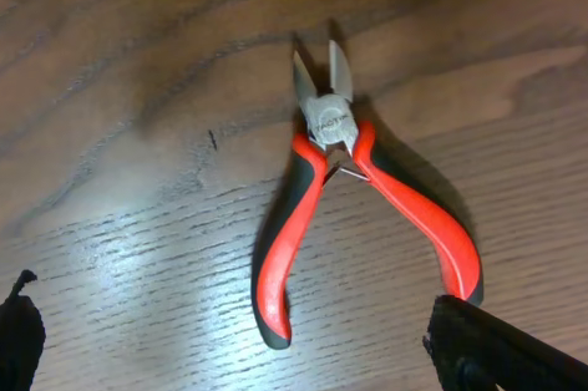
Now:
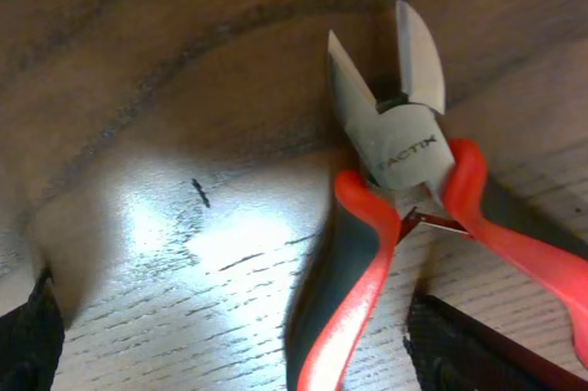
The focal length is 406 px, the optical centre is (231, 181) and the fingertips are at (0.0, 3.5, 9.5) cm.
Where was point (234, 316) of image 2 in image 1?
[221, 233]
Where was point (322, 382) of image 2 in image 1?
[271, 284]
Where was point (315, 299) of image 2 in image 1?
[275, 220]
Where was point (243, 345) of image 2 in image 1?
[224, 258]
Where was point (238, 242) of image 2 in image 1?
[231, 177]
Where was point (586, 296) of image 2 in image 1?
[440, 232]
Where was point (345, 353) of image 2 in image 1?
[290, 255]
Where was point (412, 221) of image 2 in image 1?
[336, 167]
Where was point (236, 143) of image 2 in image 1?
[238, 111]
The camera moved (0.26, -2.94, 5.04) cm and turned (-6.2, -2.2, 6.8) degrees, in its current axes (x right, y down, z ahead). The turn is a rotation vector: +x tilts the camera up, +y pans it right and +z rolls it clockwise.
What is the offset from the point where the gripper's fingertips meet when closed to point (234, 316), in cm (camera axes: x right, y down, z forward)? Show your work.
Match in image 1: (221, 233)
Lens distortion: small
Without the rotation = (221, 233) rotated by (6.2, 2.2, -6.8) degrees = (240, 189)
Parallax in y = 189 - 316 = -127 px
Pixels from centre = 189 - 181 = 8 px
Depth = (focal length · move down - pixels from centre · move ahead) / parallax = (406 · (-2.94) - 8 · 5.04) / (-127) = (-1193.64 - 40.32) / (-127) = -1233.96 / (-127) = 9.7 cm
Right of the camera = (x - centre x) · depth / focal length = (234 - 231) · 9.7 / 406 = 0.1 cm
Down from the camera = (y - centre y) · depth / focal length = (316 - 181) · 9.7 / 406 = 3.2 cm
Offset = (right, down, depth) - fingertips = (0.1, 3.2, 9.7) - (0.0, 3.5, 9.5) = (0.1, -0.3, 0.2) cm
Between the fingers? yes
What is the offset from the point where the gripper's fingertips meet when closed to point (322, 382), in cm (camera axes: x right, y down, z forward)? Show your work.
Match in image 1: (271, 284)
Lens distortion: small
Without the rotation = (271, 284) rotated by (6.2, 2.2, -6.8) degrees = (295, 233)
Parallax in y = 233 - 382 = -149 px
Pixels from centre = 233 - 181 = 52 px
Depth = (focal length · move down - pixels from centre · move ahead) / parallax = (406 · (-2.94) - 52 · 5.04) / (-149) = (-1193.64 - 262.08) / (-149) = -1455.72 / (-149) = 9.8 cm
Right of the camera = (x - centre x) · depth / focal length = (322 - 231) · 9.8 / 406 = 2.2 cm
Down from the camera = (y - centre y) · depth / focal length = (382 - 181) · 9.8 / 406 = 4.9 cm
Offset = (right, down, depth) - fingertips = (2.2, 4.9, 9.8) - (0.0, 3.5, 9.5) = (2.2, 1.4, 0.3) cm
Between the fingers? maybe
